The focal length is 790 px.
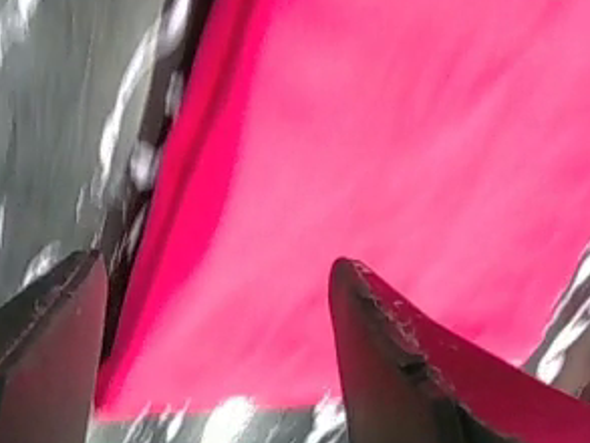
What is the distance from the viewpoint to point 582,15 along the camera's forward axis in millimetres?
277

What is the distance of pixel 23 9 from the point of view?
0.18 meters

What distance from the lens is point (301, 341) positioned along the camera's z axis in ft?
0.98

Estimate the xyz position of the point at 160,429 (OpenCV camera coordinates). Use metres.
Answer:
(-0.055, 0.084, 0.318)

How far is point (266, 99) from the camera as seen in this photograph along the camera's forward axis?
222 millimetres

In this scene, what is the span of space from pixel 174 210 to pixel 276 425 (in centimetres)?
16.5

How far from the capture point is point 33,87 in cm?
19.8

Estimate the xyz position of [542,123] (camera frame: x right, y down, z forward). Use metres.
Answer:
(0.093, -0.037, 0.302)

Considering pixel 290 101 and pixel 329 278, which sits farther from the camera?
pixel 329 278

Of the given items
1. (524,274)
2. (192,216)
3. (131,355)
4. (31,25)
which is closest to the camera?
(31,25)

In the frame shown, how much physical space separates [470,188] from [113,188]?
13.9 cm

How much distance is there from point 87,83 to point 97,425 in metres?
0.15

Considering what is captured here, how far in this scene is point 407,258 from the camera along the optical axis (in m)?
0.31

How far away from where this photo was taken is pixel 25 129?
0.20 m

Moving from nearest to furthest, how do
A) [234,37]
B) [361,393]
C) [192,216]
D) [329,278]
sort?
[361,393]
[234,37]
[192,216]
[329,278]

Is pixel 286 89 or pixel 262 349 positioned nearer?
pixel 286 89

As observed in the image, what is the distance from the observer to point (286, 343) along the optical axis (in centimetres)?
29.5

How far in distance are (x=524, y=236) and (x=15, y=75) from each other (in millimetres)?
228

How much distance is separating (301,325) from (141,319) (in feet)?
0.22

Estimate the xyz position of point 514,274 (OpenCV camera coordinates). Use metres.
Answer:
(0.095, 0.023, 0.354)

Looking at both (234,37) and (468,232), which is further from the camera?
(468,232)

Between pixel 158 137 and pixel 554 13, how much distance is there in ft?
0.46

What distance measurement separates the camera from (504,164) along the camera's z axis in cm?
30.5
